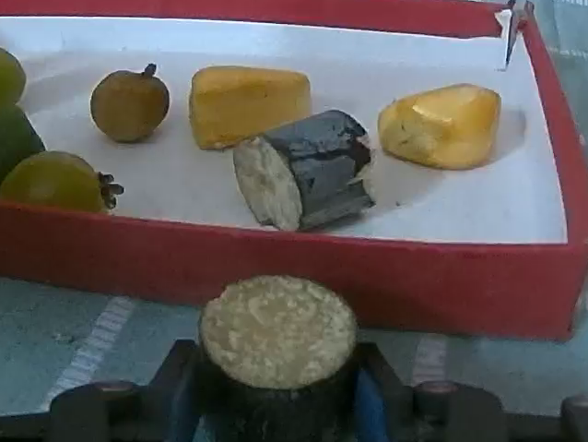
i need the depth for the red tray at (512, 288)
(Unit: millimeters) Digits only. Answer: 169
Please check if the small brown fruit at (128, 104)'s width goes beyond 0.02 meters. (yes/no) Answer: Yes.
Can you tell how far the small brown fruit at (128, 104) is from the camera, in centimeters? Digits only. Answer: 26
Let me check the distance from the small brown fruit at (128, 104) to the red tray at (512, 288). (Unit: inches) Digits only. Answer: 6
